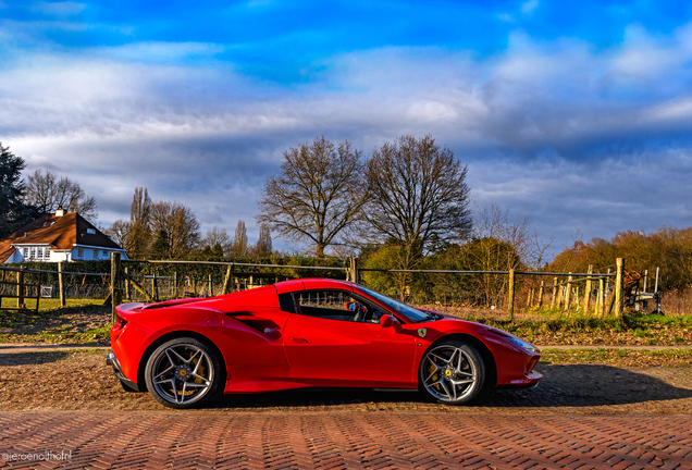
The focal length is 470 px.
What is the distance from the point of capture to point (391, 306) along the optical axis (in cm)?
522

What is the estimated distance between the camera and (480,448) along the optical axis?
344 centimetres

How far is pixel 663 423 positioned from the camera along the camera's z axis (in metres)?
4.32

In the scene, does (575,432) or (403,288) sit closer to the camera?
(575,432)

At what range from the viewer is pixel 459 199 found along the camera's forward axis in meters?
32.5

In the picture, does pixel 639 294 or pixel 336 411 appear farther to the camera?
pixel 639 294

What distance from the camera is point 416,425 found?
4.07 metres

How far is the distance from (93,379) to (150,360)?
78.7 inches

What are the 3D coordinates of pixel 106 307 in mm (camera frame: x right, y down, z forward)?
(-8761, 2642, 17156)

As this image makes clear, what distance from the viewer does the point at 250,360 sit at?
4.71 m

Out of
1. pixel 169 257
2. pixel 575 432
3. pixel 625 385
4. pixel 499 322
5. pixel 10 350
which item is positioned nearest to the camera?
pixel 575 432

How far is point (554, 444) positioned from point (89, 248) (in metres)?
57.9

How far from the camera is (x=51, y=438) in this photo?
3.55m

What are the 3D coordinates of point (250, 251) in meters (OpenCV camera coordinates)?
(-12.28, 2.18, 60.59)

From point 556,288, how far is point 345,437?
16.2m

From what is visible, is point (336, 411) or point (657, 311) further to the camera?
point (657, 311)

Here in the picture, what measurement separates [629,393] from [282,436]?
184 inches

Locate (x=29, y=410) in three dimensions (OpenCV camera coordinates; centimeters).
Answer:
(-315, 175, 468)

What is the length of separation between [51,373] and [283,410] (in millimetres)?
3757

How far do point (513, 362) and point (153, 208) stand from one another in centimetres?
5438

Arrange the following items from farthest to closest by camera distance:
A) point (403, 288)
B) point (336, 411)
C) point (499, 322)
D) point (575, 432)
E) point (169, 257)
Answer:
point (169, 257)
point (403, 288)
point (499, 322)
point (336, 411)
point (575, 432)

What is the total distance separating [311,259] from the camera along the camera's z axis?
2430cm

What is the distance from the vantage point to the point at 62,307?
16219 mm
